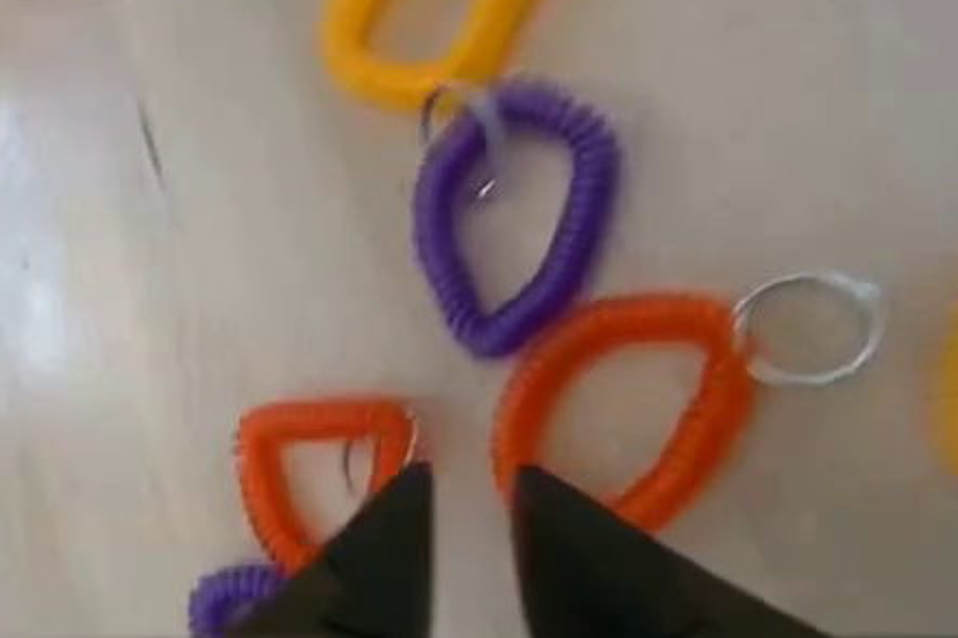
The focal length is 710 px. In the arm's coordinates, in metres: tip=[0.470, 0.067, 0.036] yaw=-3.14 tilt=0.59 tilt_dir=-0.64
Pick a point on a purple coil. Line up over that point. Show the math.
Purple coil: pixel (238, 586)
Spot straight below the gripper: (561, 460)
Gap right in the image ~ -0.084 m
Gap up in the image ~ -0.038 m
Image right, in the arm's axes = (cos(yaw), sin(yaw)) = (cos(-3.14), sin(-3.14)) = (-1.000, -0.002)
Image up, in the arm's axes = (-sin(yaw), cos(yaw)) = (0.002, -1.000)
Move = gap right * image right + gap up * image up = -0.084 * (-1.000, -0.002) + (-0.038) * (0.002, -1.000) = (0.084, 0.038) m
New position = tip + move = (0.470, 0.067) + (0.084, 0.038) = (0.554, 0.105) m
Length of the move = sqrt(0.084**2 + 0.038**2) = 0.092 m
Lined up already (within 0.02 m)? 0.092 >= 0.02, so no
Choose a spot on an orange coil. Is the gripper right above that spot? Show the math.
Orange coil: pixel (617, 323)
Spot straight below the gripper: (561, 460)
Gap right in the image ~ 0.011 m
Gap up in the image ~ 0.028 m
Image right, in the arm's axes = (cos(yaw), sin(yaw)) = (cos(-3.14), sin(-3.14)) = (-1.000, -0.002)
Image up, in the arm's axes = (-sin(yaw), cos(yaw)) = (0.002, -1.000)
Move = gap right * image right + gap up * image up = 0.011 * (-1.000, -0.002) + 0.028 * (0.002, -1.000) = (-0.011, -0.028) m
New position = tip + move = (0.470, 0.067) + (-0.011, -0.028) = (0.459, 0.039) m
Length of the move = sqrt((-0.011)**2 + (-0.028)**2) = 0.030 m
Lined up (within 0.02 m)? 0.030 >= 0.02, so no
